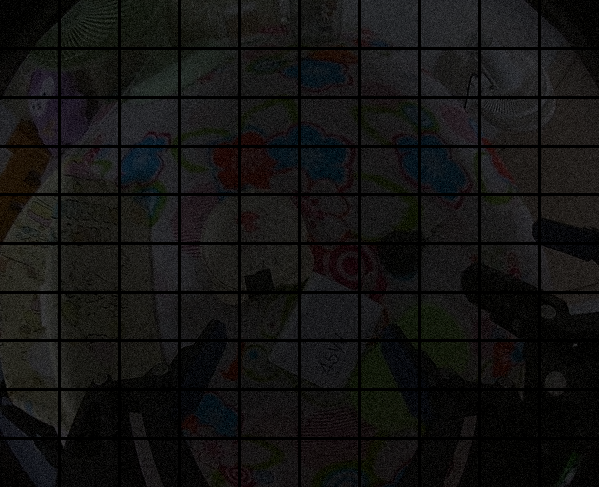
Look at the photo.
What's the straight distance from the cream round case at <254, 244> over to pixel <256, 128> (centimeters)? 11.6 cm
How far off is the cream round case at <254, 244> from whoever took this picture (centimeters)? 14.9 cm
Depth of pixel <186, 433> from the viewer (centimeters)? 12.6 cm
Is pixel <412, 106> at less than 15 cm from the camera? no
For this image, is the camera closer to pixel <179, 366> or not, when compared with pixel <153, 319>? yes
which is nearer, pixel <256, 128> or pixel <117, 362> pixel <117, 362>
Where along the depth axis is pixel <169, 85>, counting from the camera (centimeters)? 20.4 cm
